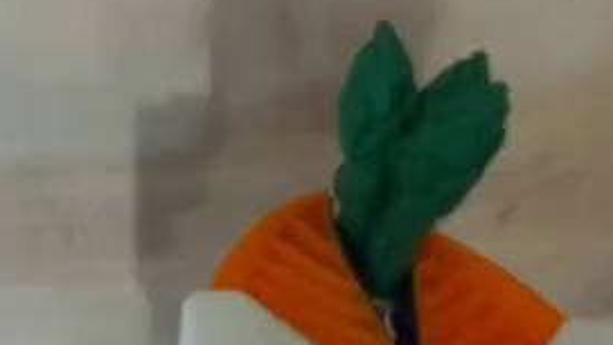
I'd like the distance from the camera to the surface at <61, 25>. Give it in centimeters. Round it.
The range from the camera to the surface at <61, 25> is 26 cm.

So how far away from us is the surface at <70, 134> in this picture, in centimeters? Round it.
Along the camera's viewing axis, the surface at <70, 134> is 27 cm out.

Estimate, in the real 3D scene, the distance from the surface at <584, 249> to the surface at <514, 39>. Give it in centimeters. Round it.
The real-world distance between the surface at <584, 249> and the surface at <514, 39> is approximately 8 cm.

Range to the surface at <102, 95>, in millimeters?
Looking through the camera, the surface at <102, 95> is about 270 mm away.

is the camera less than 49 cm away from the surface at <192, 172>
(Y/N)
Y

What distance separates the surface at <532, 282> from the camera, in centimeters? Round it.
The distance from the camera to the surface at <532, 282> is 32 cm.

